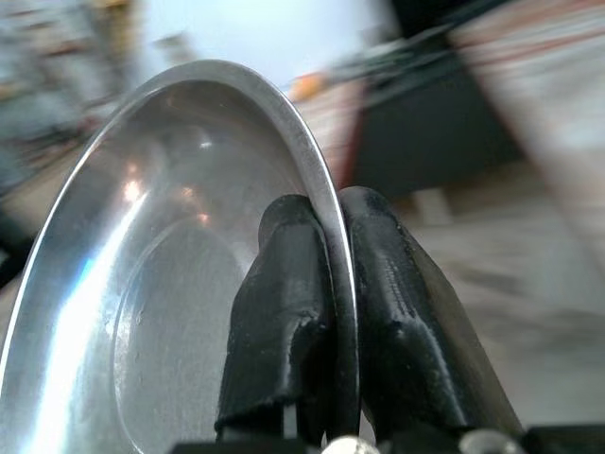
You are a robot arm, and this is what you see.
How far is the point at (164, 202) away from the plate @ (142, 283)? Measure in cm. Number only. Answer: 3.8
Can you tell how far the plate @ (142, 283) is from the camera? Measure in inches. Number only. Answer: 6.9
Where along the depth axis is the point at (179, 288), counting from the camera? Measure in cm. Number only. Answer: 15.2
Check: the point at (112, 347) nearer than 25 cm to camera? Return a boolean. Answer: true
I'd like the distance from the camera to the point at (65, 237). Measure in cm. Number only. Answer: 18.9
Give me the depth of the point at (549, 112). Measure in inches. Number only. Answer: 12.9
